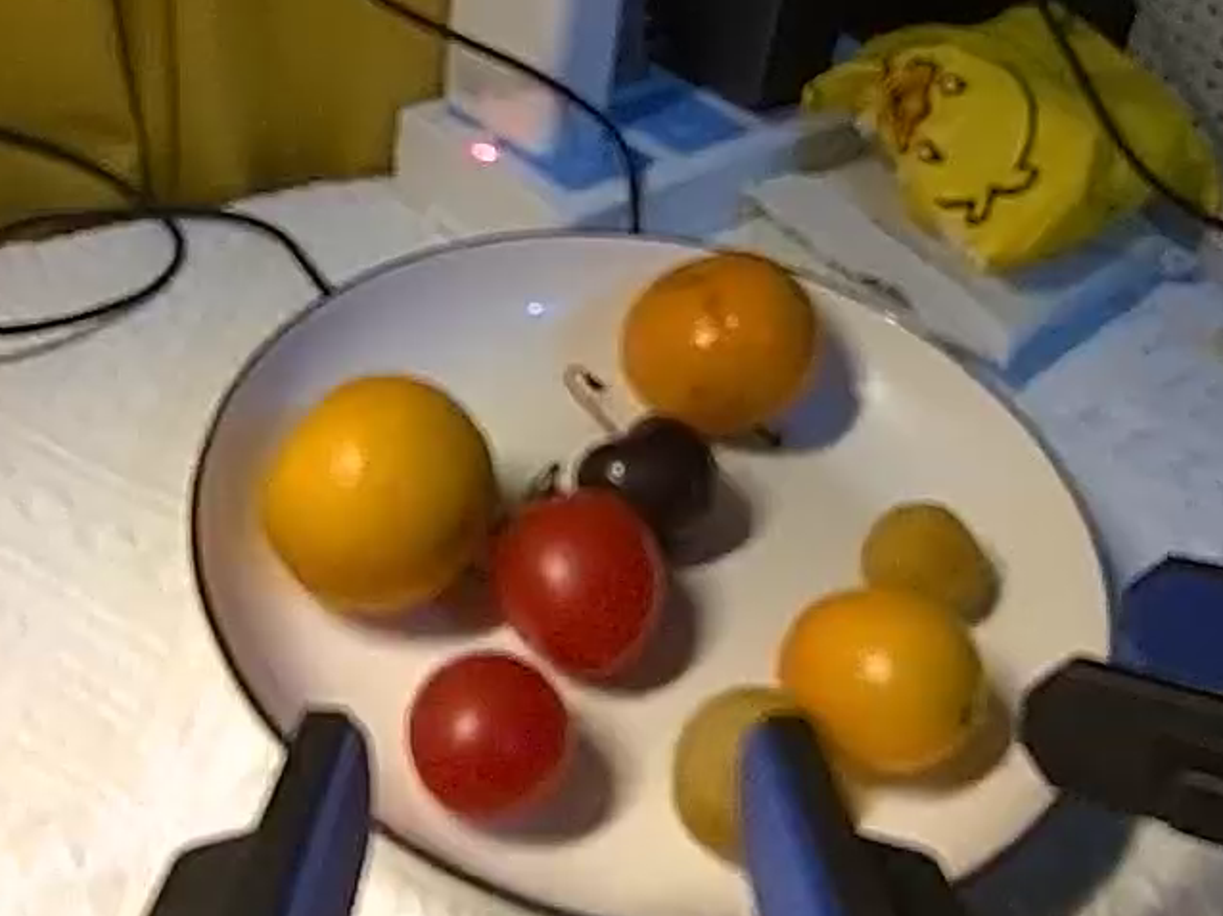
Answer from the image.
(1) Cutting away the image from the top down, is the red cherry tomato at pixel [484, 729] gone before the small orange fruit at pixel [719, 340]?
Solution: No
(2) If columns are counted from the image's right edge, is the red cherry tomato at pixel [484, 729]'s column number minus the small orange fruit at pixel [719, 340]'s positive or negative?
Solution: Positive
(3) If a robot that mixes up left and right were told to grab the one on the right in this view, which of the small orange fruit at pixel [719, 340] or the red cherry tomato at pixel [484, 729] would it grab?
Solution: The red cherry tomato
